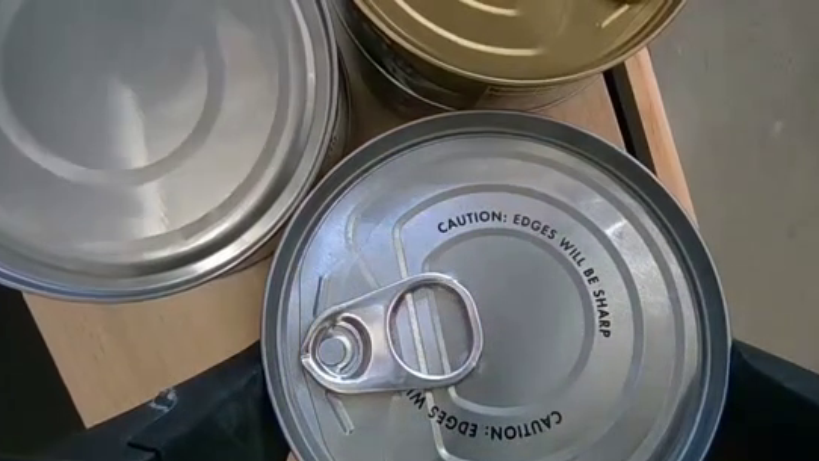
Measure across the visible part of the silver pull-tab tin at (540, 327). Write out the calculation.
True size ≈ 8.3 cm
Edges: (263, 327), (727, 327)
Size in the image = 727 - 263 = 464 px
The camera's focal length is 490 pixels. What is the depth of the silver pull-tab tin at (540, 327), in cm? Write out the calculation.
Depth = focal length * true size / size in the image = 490 * 8.3 / 464 = 8.8 cm
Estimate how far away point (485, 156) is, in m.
0.094
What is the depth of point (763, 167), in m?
1.097
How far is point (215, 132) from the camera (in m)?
0.090
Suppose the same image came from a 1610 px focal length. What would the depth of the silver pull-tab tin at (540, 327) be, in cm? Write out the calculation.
Depth = focal length * true size / size in the image = 1610 * 8.3 / 464 = 28.8 cm
